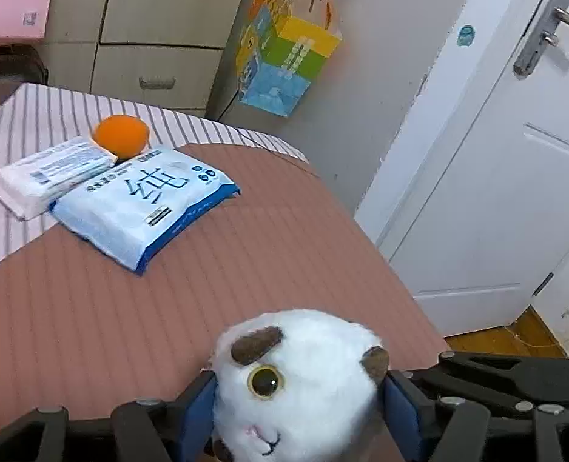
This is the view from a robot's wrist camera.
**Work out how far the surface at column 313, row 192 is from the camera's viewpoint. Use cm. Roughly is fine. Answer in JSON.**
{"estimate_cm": 42}

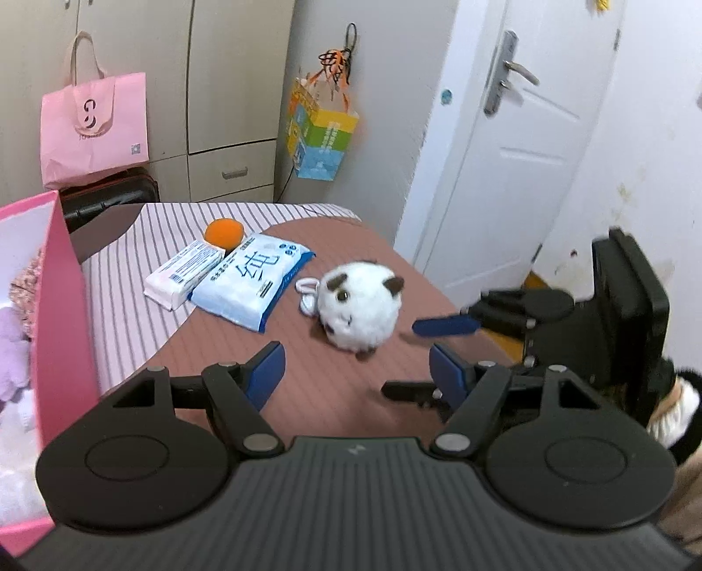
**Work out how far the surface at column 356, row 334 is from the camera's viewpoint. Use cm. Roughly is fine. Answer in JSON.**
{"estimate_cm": 25}

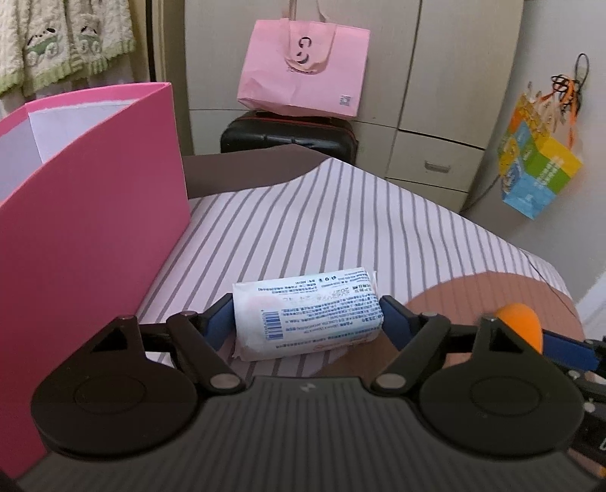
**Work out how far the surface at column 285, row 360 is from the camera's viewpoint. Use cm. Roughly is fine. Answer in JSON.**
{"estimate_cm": 14}

